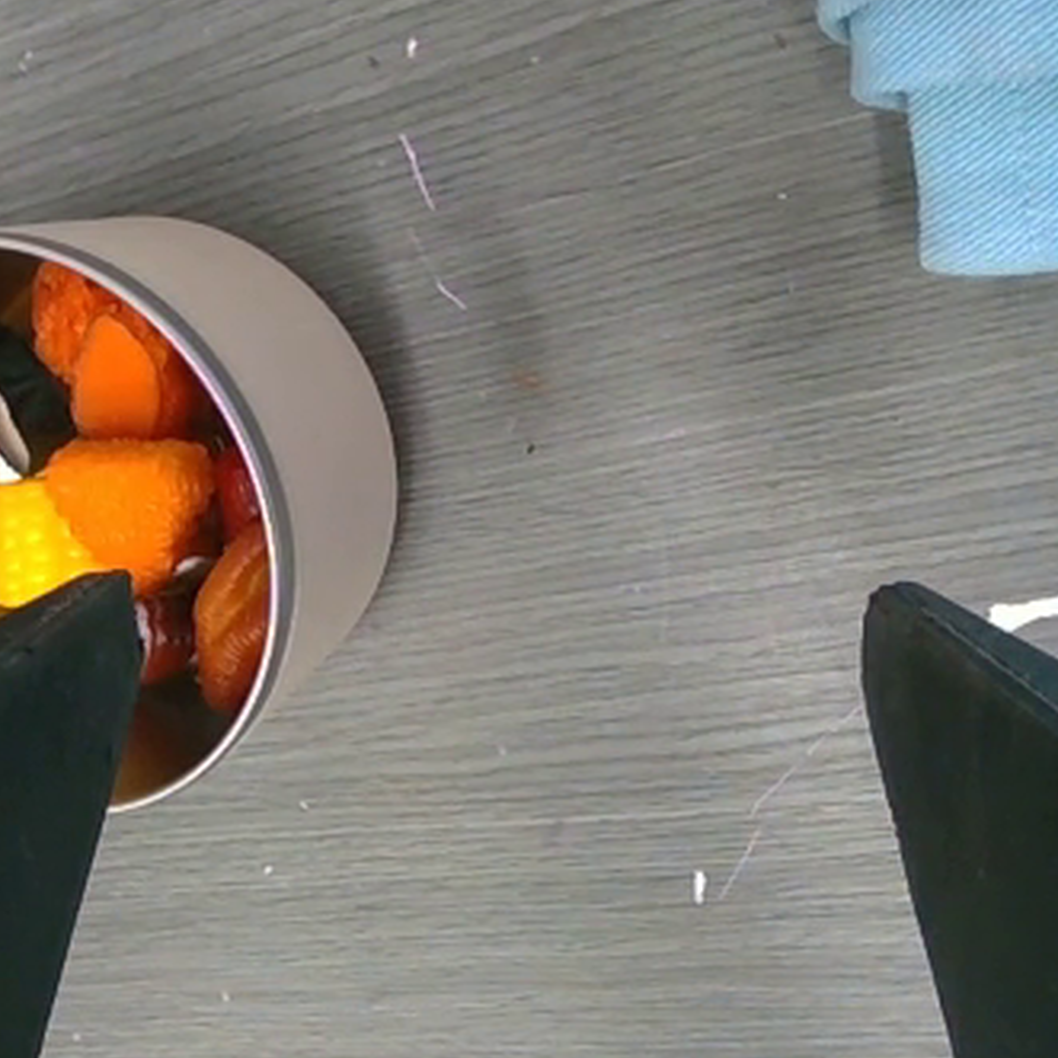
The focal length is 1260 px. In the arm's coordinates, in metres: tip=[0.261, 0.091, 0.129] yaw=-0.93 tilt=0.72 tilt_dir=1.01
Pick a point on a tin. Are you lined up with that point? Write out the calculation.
Tin: at (314, 407)
Going straight down, the gripper lands at: (674, 427)
Error right in the image ≈ -0.060 m
Error up in the image ≈ 0.008 m
Image right, in the arm's axes = (cos(yaw), sin(yaw)) = (cos(-0.93), sin(-0.93)) = (0.598, -0.802)
Image up, in the arm's axes = (-sin(yaw), cos(yaw)) = (0.802, 0.598)
Move = error right * image right + error up * image up = -0.060 * (0.598, -0.802) + 0.008 * (0.802, 0.598) = (-0.029, 0.053) m
Target = tip + move = (0.261, 0.091) + (-0.029, 0.053) = (0.232, 0.144) m
Length of the move = sqrt((-0.029)^2 + 0.053^2) = 0.060 m
Lined up (within 0.02 m)? 0.060 >= 0.02, so no
